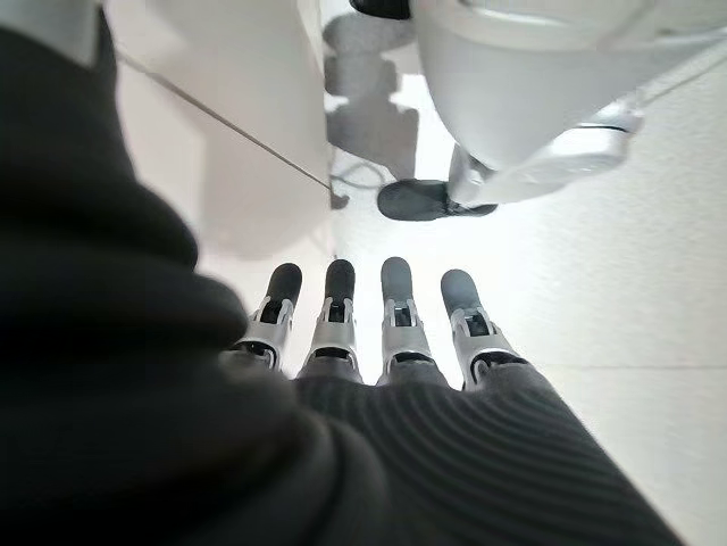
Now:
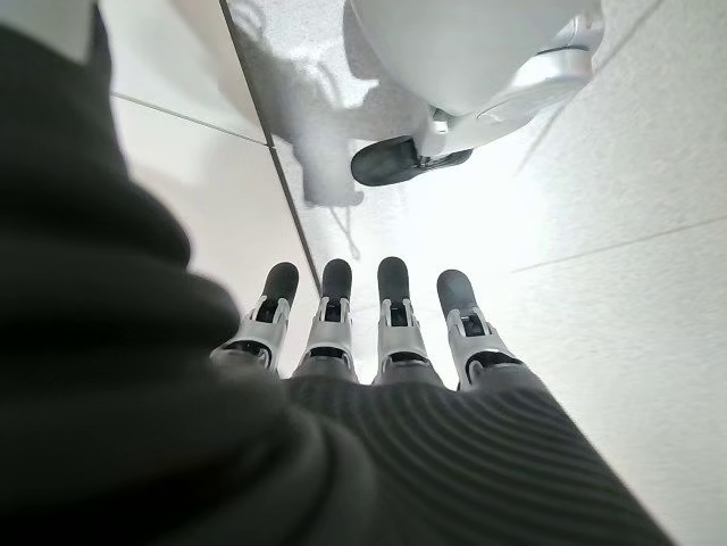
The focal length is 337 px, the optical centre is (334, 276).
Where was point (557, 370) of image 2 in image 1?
hidden
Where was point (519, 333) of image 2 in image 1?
hidden
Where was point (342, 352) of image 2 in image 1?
on the gripper
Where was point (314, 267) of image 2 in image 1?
hidden
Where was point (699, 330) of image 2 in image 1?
[672, 459]
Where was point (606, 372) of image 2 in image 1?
hidden
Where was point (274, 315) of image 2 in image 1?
on the gripper
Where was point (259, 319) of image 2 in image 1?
on the gripper
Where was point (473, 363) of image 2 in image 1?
on the gripper
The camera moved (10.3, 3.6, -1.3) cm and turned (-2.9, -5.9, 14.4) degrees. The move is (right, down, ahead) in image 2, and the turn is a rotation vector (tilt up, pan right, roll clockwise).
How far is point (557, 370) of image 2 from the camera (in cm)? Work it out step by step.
Same point in image 1: hidden, so can't triangulate
Depth ≈ 53.1 cm
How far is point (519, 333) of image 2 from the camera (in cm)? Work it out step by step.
Same point in image 1: hidden, so can't triangulate
Depth ≈ 53.3 cm
